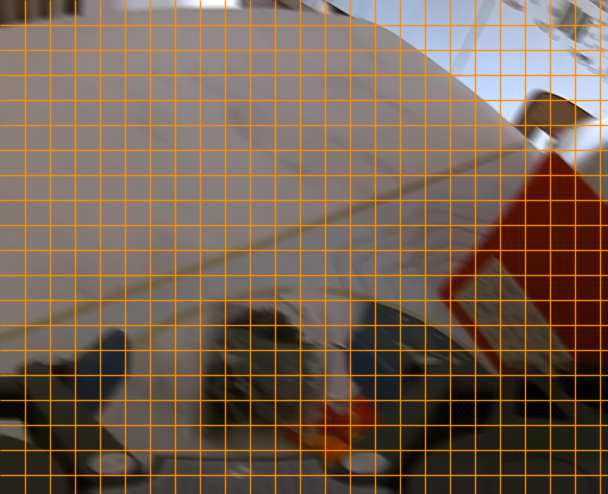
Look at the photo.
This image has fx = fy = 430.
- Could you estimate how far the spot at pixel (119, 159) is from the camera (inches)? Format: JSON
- {"answer_in": 8.8}
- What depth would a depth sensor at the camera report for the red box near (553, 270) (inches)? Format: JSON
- {"answer_in": 7.0}
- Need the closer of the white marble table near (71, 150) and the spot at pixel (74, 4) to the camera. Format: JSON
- {"answer": "white marble table near (71, 150)"}
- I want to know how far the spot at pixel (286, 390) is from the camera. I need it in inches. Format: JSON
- {"answer_in": 5.6}
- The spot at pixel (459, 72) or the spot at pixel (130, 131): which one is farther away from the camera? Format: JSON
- {"answer": "spot at pixel (459, 72)"}
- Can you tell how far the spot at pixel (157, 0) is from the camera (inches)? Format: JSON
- {"answer_in": 38.7}
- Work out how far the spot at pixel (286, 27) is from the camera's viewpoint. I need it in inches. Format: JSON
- {"answer_in": 16.2}
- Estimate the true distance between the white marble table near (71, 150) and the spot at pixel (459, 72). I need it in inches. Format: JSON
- {"answer_in": 81.9}
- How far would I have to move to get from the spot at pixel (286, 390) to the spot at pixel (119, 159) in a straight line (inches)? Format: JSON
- {"answer_in": 6.3}
